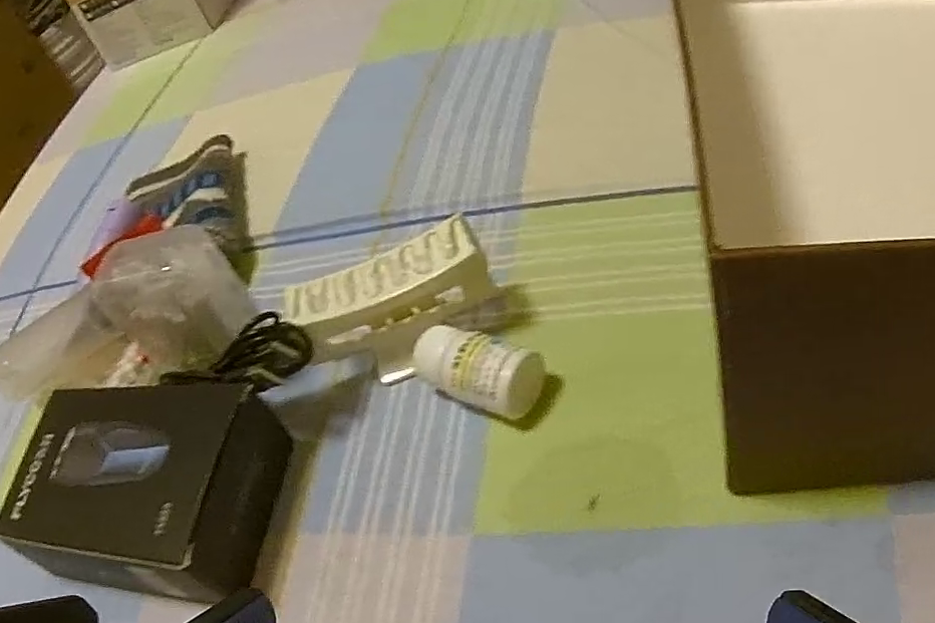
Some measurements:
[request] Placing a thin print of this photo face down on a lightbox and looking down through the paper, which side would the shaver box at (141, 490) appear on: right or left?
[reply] right
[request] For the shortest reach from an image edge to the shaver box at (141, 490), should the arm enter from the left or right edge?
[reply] left
